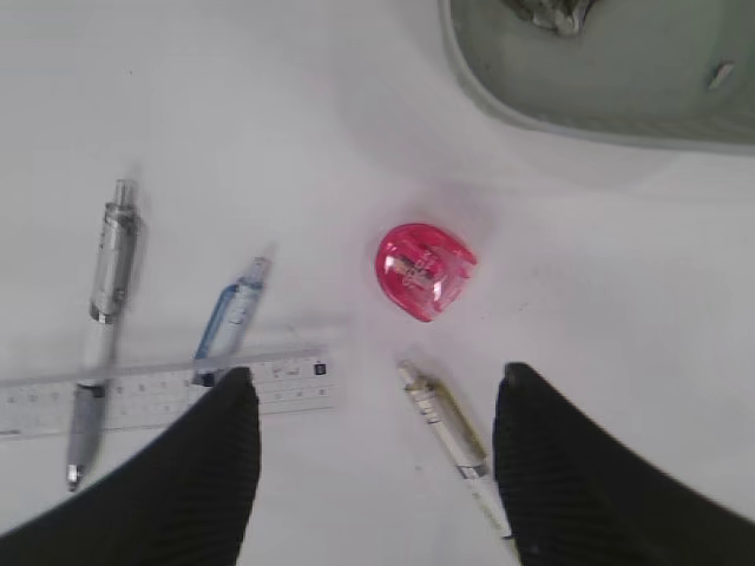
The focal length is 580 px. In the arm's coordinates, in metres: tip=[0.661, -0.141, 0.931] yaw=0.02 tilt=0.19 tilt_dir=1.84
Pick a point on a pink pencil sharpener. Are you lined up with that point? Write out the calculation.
Pink pencil sharpener: pixel (422, 265)
Going straight down, the gripper lands at: (382, 250)
Error right in the picture ≈ 0.017 m
Error up in the picture ≈ -0.007 m
Picture right, in the arm's axes = (cos(yaw), sin(yaw)) = (cos(0.02), sin(0.02)) = (1.000, 0.020)
Picture up, in the arm's axes = (-sin(yaw), cos(yaw)) = (-0.020, 1.000)
Move = error right × picture right + error up × picture up = 0.017 × (1.000, 0.020) + (-0.007) × (-0.020, 1.000) = (0.017, -0.007) m
Goal = tip + move = (0.661, -0.141) + (0.017, -0.007) = (0.678, -0.148) m
Distance to move = √(0.017² + (-0.007)²) = 0.018 m
Lined up (within 0.02 m)? 0.018 < 0.02, so yes
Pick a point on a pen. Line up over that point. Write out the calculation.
Pen: pixel (428, 394)
Going straight down, the gripper lands at: (382, 250)
Error right in the picture ≈ 0.021 m
Error up in the picture ≈ -0.067 m
Picture right, in the arm's axes = (cos(yaw), sin(yaw)) = (cos(0.02), sin(0.02)) = (1.000, 0.020)
Picture up, in the arm's axes = (-sin(yaw), cos(yaw)) = (-0.020, 1.000)
Move = error right × picture right + error up × picture up = 0.021 × (1.000, 0.020) + (-0.067) × (-0.020, 1.000) = (0.022, -0.067) m
Goal = tip + move = (0.661, -0.141) + (0.022, -0.067) = (0.683, -0.208) m
Distance to move = √(0.022² + (-0.067)²) = 0.071 m
Lined up to begin with (within 0.02 m)? 0.071 ≥ 0.02, so no
